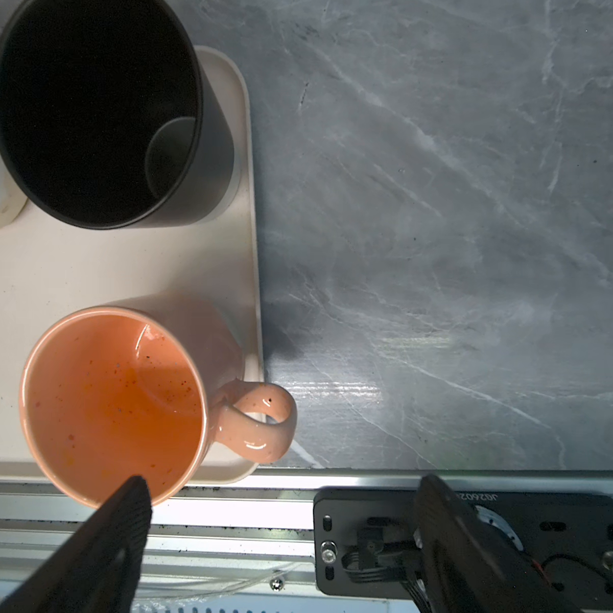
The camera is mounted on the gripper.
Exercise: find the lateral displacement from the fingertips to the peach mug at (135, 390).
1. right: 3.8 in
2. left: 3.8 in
2

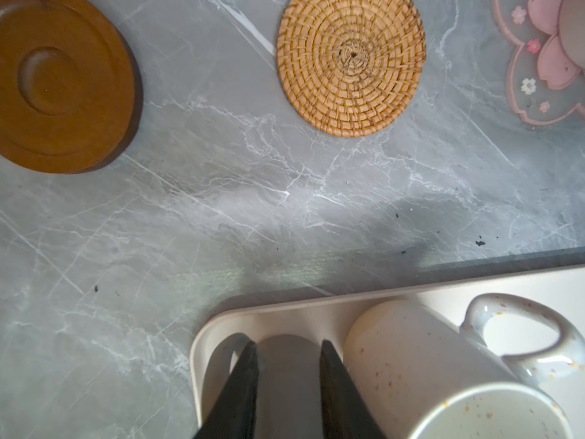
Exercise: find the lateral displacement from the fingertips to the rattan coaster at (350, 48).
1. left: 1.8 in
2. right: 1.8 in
2

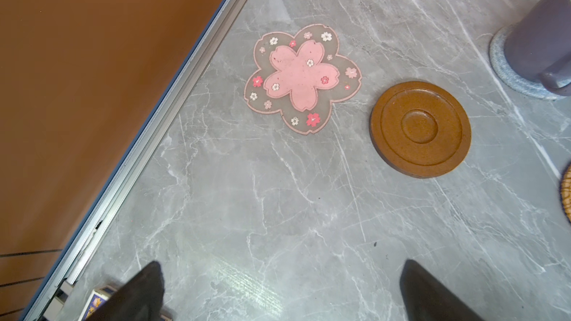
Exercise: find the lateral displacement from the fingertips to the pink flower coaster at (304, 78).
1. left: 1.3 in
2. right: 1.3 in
2

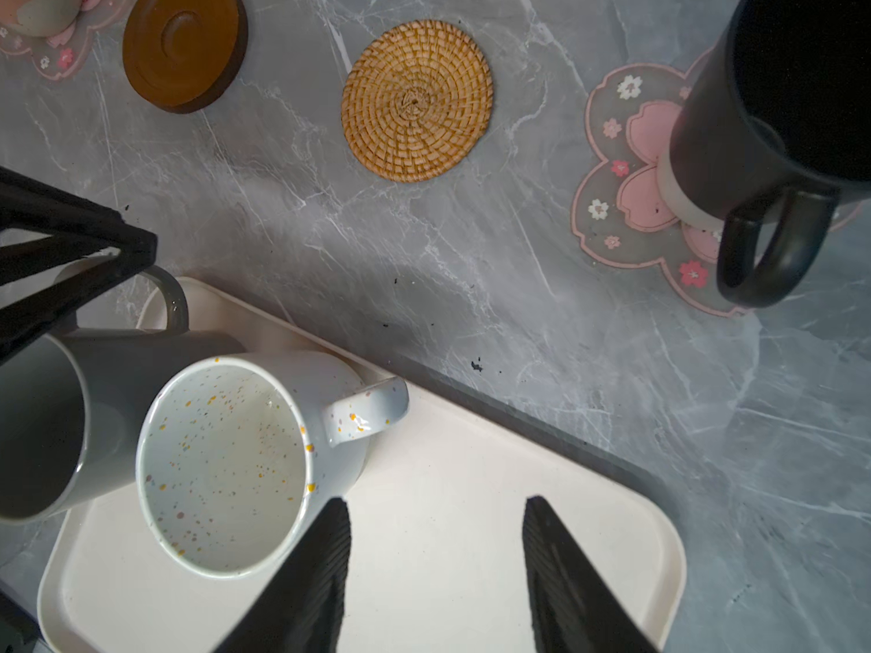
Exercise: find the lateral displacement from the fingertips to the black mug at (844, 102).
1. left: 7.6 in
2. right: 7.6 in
2

